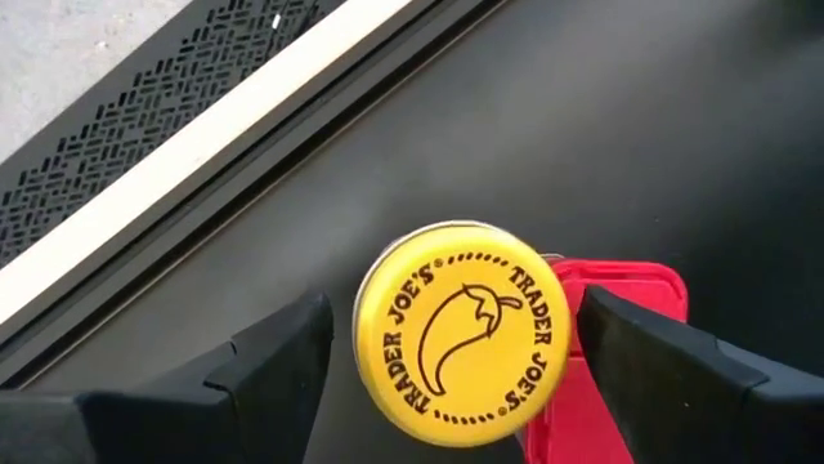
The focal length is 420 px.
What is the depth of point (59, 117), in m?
0.44
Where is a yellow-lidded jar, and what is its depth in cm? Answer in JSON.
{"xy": [461, 317], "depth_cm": 8.9}
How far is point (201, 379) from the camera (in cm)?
6.0
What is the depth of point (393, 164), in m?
0.20
